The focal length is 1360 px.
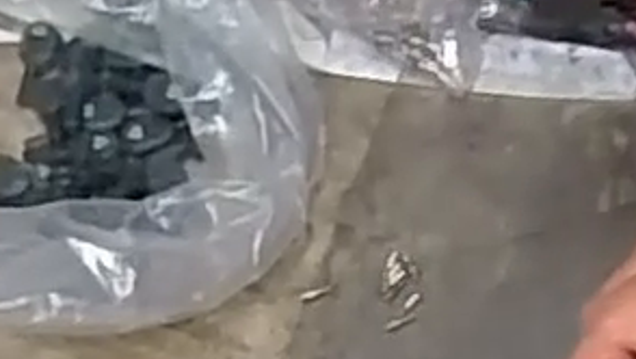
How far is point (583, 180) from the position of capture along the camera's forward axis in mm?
471

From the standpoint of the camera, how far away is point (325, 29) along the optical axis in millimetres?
519

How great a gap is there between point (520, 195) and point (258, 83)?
3.97 inches

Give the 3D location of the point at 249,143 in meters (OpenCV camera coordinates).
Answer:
(-0.023, -0.012, 0.486)

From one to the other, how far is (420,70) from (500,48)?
3.2 cm

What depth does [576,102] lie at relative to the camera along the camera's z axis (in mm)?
485

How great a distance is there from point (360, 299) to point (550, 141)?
0.089 metres

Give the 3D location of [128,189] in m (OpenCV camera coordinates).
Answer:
(-0.067, 0.004, 0.500)

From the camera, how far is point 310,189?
0.478 metres

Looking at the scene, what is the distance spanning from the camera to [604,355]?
37.6 centimetres

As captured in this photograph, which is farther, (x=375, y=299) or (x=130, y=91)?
(x=130, y=91)

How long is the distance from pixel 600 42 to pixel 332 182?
0.111 m

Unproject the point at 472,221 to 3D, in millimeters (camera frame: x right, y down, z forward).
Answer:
(54, 14, 470)

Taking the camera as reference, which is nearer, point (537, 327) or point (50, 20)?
point (537, 327)

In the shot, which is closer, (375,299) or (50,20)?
(375,299)

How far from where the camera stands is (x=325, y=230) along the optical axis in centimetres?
48.1

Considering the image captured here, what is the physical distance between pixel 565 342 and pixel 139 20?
200mm

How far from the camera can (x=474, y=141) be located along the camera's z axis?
1.597ft

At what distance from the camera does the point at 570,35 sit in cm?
50.1

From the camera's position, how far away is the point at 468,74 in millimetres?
507

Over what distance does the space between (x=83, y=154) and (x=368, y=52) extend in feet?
0.359
